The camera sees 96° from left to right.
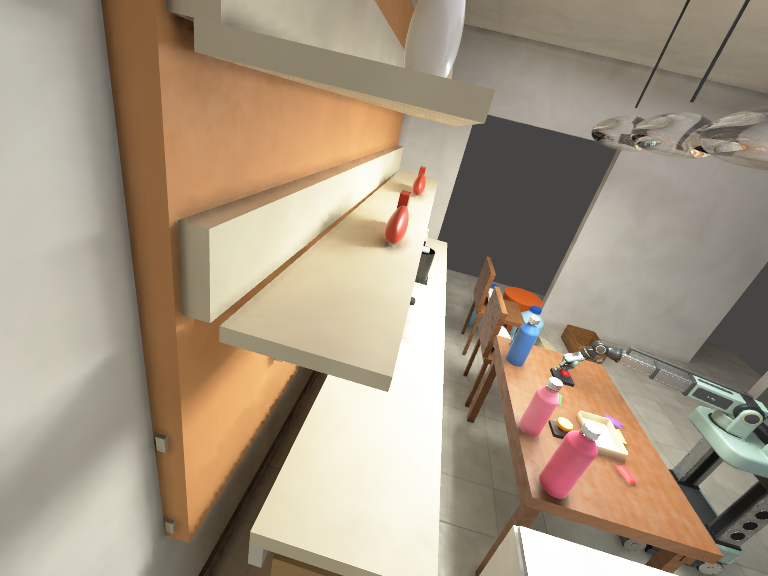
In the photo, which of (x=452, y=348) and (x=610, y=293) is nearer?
(x=452, y=348)

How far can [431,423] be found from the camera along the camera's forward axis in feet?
4.451

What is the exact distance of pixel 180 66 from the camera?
523mm

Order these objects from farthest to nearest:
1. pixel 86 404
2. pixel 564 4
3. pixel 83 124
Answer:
pixel 564 4
pixel 86 404
pixel 83 124

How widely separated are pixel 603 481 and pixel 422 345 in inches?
37.76

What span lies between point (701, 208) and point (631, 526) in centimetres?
367.7

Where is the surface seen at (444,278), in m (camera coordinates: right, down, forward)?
(0.467, -0.073, 2.671)

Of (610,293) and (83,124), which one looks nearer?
(83,124)

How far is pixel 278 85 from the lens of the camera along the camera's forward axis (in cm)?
81.8

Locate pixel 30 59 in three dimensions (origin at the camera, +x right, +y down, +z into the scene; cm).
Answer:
(-41.7, -26.9, 40.8)

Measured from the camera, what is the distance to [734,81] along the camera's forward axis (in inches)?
118.25

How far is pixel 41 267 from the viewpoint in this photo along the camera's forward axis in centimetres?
48.4

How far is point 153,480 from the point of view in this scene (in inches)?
35.60

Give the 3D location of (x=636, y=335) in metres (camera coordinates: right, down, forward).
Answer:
(3.103, 0.584, 4.254)

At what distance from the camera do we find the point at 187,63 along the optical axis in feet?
1.755

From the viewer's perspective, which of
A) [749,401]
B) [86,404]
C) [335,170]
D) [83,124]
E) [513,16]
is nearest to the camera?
[83,124]

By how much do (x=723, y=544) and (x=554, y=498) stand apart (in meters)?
1.400

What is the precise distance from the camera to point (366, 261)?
114.3 centimetres

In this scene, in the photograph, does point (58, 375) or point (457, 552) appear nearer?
point (58, 375)

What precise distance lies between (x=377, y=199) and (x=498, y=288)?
51.01 inches

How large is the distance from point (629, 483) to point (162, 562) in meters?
1.783

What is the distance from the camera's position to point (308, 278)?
3.119ft

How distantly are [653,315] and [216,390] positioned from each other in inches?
190.74
